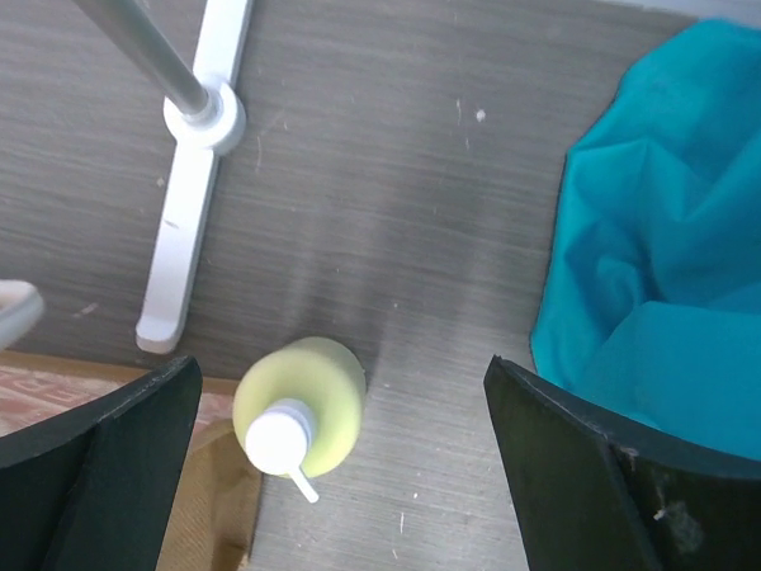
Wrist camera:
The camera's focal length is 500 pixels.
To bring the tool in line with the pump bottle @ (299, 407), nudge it left.
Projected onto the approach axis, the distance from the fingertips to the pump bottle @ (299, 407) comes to 44mm.
